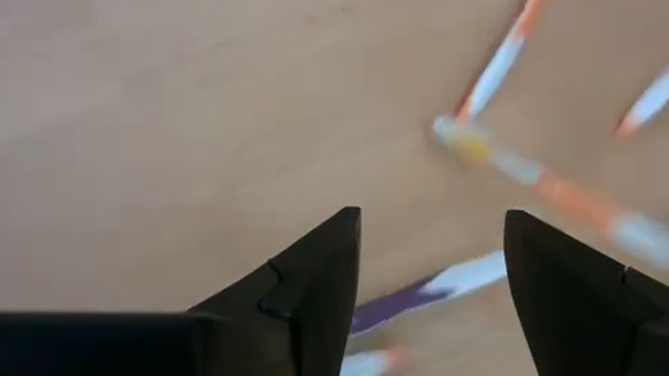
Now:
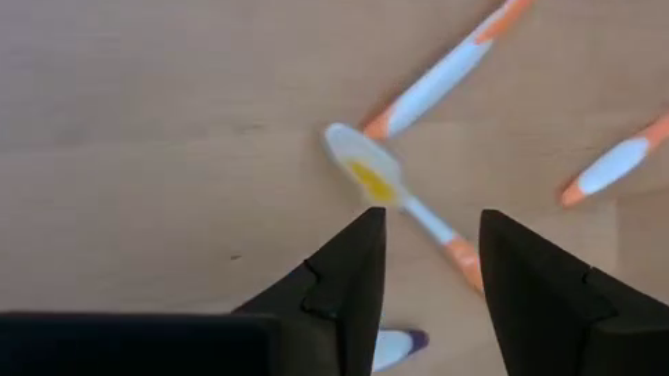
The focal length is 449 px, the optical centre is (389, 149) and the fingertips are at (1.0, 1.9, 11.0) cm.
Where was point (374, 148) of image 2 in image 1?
[466, 127]
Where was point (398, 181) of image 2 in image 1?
[490, 144]
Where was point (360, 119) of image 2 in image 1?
[451, 111]
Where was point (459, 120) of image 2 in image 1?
[520, 93]
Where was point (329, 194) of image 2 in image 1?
[445, 164]
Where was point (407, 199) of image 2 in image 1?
[497, 155]
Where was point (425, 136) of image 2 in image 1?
[501, 108]
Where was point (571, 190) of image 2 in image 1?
[626, 121]
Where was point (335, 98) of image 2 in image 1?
[431, 101]
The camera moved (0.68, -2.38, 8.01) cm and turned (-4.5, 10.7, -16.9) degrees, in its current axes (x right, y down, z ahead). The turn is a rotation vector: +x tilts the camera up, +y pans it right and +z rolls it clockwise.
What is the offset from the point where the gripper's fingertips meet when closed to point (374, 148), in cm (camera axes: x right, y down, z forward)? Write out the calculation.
In image 1: (466, 127)
Lens distortion: small
With the camera's turn undone = (466, 127) rotated by (4.5, -10.7, 16.9) degrees = (391, 103)
Disparity in y = 103 - 148 = -45 px
Pixels from centre = 103 - 149 = -46 px
Depth = (focal length * move down - pixels from centre * move ahead) / disparity = (449 * (-2.38) - (-46) * 8.01) / (-45) = (-1068.62 - (-368.46)) / (-45) = -700.16 / (-45) = 15.6 cm
Right of the camera = (x - centre x) * depth / focal length = (374 - 389) * 15.6 / 449 = -0.5 cm
Down from the camera = (y - centre y) * depth / focal length = (148 - 149) * 15.6 / 449 = 0.0 cm
Offset = (right, down, depth) - fingertips = (-0.5, 0.0, 15.6) - (1.0, 1.9, 11.0) = (-1.5, -1.9, 4.6) cm
Between the fingers? no
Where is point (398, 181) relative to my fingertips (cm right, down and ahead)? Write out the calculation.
In image 1: (490, 144)
Lens distortion: small
With the camera's turn undone = (490, 144) rotated by (4.5, -10.7, 16.9) degrees = (408, 126)
Disparity in y = 126 - 181 = -55 px
Pixels from centre = 126 - 149 = -23 px
Depth = (focal length * move down - pixels from centre * move ahead) / disparity = (449 * (-2.38) - (-23) * 8.01) / (-55) = (-1068.62 - (-184.23)) / (-55) = -884.39 / (-55) = 16.1 cm
Right of the camera = (x - centre x) * depth / focal length = (398 - 389) * 16.1 / 449 = 0.3 cm
Down from the camera = (y - centre y) * depth / focal length = (181 - 149) * 16.1 / 449 = 1.1 cm
Offset = (right, down, depth) - fingertips = (0.3, 1.1, 16.1) - (1.0, 1.9, 11.0) = (-0.7, -0.8, 5.1) cm
Between the fingers? no
